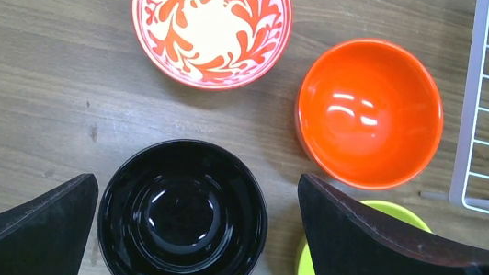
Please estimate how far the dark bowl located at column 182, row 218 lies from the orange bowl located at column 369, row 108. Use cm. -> 17.5 cm.
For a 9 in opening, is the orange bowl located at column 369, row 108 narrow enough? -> Yes.
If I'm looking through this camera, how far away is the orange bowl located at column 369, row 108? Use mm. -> 292 mm.
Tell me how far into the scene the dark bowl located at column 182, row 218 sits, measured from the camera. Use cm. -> 28.0 cm.
